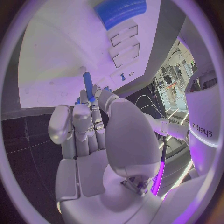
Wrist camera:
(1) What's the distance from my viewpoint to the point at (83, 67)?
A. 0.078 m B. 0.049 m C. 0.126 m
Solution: C.
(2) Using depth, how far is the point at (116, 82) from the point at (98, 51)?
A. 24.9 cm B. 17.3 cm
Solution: B.
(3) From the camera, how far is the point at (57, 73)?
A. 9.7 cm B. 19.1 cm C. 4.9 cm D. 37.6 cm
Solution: A.
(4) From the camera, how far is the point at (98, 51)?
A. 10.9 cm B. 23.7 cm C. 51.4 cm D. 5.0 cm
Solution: A.
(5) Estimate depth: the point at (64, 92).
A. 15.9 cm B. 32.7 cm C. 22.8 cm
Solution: A.
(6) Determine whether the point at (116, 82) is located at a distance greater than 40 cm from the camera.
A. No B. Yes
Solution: A.
